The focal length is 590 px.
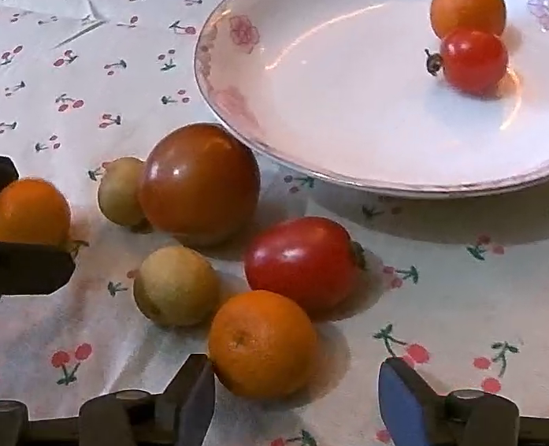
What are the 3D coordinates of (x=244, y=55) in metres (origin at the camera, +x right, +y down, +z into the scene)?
(-0.014, -0.074, 0.253)

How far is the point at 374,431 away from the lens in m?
0.158

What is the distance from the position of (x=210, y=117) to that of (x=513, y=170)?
133 mm

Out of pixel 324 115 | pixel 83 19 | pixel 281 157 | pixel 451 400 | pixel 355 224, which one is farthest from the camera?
pixel 83 19

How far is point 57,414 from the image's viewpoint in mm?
172

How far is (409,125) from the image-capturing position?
0.751 ft

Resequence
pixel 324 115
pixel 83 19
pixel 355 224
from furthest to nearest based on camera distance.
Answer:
pixel 83 19 > pixel 324 115 > pixel 355 224

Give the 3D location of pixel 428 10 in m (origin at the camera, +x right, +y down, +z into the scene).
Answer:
(0.077, -0.107, 0.274)

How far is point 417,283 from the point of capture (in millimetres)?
188

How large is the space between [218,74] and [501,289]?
0.137 meters

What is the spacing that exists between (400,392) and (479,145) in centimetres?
13.4

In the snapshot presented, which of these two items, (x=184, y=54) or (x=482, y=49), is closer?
(x=482, y=49)

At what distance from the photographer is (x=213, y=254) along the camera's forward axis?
0.207 metres

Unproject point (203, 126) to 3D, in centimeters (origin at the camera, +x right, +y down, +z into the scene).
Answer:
(-2.4, -3.3, 19.7)

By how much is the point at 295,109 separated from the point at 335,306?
9.4 centimetres

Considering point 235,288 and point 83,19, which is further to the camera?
point 83,19

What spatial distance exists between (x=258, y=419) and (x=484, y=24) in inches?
7.32

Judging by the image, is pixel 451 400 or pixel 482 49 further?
pixel 482 49

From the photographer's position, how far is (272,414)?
0.544ft

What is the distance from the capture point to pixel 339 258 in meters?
0.173

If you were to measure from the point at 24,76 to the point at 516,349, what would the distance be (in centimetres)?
28.0

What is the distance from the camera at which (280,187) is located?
0.226m

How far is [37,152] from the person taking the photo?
25.7 cm
